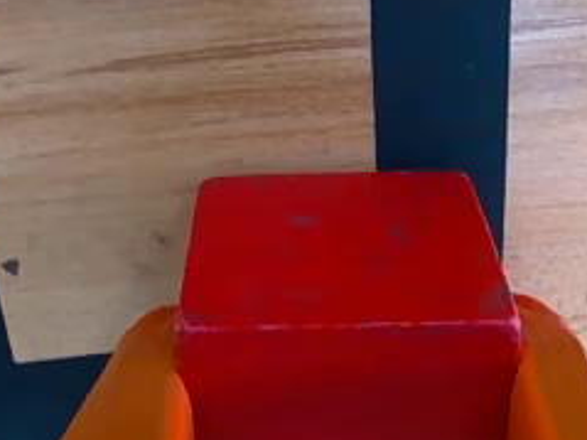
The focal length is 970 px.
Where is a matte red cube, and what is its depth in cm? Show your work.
Location: (349, 335)
Endpoints: (180, 367), (517, 367)
Apparent size = 517 − 180 = 337 px
True size ≈ 3.9 cm
Depth = focal length × true size / apparent size = 970 × 3.9 / 337 = 11.2 cm
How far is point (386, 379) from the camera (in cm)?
11.2
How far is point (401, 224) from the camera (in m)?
0.126
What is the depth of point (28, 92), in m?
0.140
